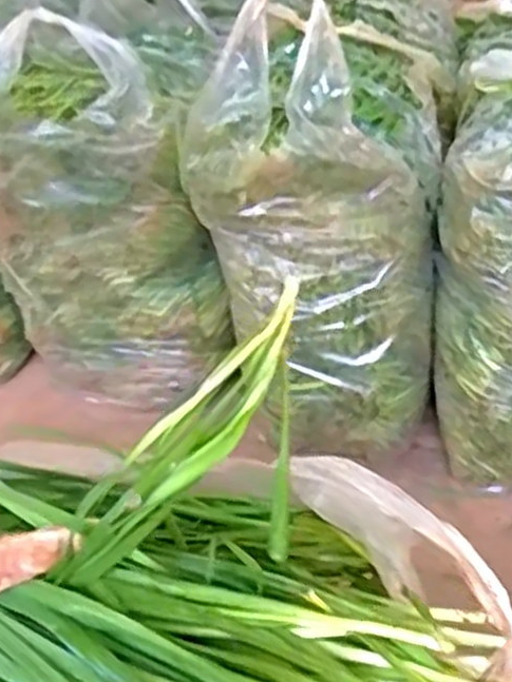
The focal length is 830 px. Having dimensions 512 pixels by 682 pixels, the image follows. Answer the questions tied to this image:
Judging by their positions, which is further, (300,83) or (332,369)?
(332,369)

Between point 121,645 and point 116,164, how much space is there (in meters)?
0.92

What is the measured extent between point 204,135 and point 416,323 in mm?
381

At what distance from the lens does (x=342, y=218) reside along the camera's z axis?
111.3 cm

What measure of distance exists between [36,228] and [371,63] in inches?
21.53

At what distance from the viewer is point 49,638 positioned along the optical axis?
0.34 metres

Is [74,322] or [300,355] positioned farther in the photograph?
[74,322]

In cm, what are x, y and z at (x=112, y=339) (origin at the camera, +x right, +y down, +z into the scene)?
(-21.0, 0.5, 130.2)

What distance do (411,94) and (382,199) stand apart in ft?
0.88

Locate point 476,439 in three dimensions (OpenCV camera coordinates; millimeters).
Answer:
(315, 137, 1160)

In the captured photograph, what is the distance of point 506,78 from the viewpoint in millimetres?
1316

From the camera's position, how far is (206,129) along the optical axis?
109.9 cm

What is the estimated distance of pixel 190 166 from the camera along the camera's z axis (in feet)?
3.72

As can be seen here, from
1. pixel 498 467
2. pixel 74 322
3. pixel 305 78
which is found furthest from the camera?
pixel 74 322

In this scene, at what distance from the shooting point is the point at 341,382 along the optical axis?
1.18 m

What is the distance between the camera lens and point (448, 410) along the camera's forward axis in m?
1.20

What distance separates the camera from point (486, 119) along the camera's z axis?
4.159 ft

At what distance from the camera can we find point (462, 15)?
6.206 feet

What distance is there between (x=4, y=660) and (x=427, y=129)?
1.13 meters

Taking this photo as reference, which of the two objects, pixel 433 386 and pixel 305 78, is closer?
pixel 305 78

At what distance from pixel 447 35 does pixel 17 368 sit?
107.8cm

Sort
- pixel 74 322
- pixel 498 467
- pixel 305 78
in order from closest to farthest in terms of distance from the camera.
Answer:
pixel 305 78 → pixel 498 467 → pixel 74 322

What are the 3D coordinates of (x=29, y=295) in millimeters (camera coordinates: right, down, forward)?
(-333, -58, 1332)
